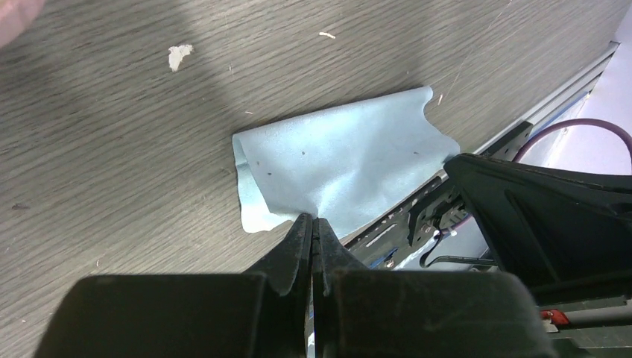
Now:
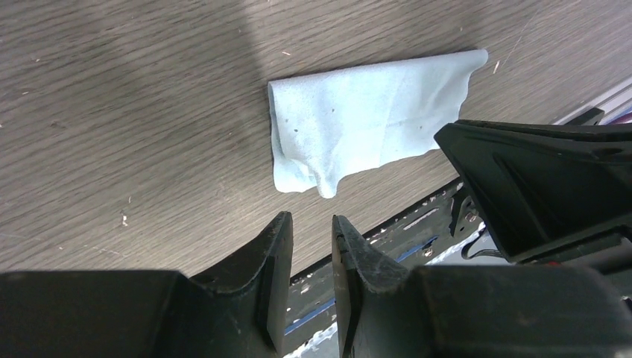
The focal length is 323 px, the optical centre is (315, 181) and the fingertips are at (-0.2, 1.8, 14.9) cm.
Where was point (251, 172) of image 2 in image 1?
[220, 220]
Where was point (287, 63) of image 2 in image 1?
[250, 120]
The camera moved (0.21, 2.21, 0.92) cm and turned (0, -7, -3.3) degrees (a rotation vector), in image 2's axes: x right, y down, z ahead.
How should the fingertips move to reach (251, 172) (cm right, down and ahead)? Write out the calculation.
In image 1: (220, 220)
Lens distortion: small
Without the rotation = (220, 220) rotated by (0, 7, 3.3) degrees = (260, 215)
Disparity in y = 215 - 172 = 43 px
Pixels from centre = 215 - 181 = 34 px
Depth = (focal length * move down - pixels from centre * move ahead) / disparity = (323 * 2.21 - 34 * 0.92) / 43 = (713.83 - 31.28) / 43 = 682.55 / 43 = 15.9 cm
Right of the camera = (x - centre x) * depth / focal length = (251 - 315) * 15.9 / 323 = -3.2 cm
Down from the camera = (y - centre y) * depth / focal length = (172 - 181) * 15.9 / 323 = -0.4 cm
Offset = (right, down, depth) - fingertips = (-3.2, -0.4, 15.9) - (-0.2, 1.8, 14.9) = (-3.0, -2.2, 1.0) cm
Between the fingers? no
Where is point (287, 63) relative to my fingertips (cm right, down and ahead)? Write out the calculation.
In image 1: (250, 120)
Lens distortion: small
Without the rotation = (250, 120) rotated by (0, 7, 3.3) degrees = (294, 119)
Disparity in y = 119 - 63 = 56 px
Pixels from centre = 119 - 181 = -62 px
Depth = (focal length * move down - pixels from centre * move ahead) / disparity = (323 * 2.21 - (-62) * 0.92) / 56 = (713.83 - (-57.04)) / 56 = 770.87 / 56 = 13.8 cm
Right of the camera = (x - centre x) * depth / focal length = (287 - 315) * 13.8 / 323 = -1.2 cm
Down from the camera = (y - centre y) * depth / focal length = (63 - 181) * 13.8 / 323 = -5.0 cm
Offset = (right, down, depth) - fingertips = (-1.2, -5.0, 13.8) - (-0.2, 1.8, 14.9) = (-1.0, -6.8, -1.1) cm
Between the fingers? no
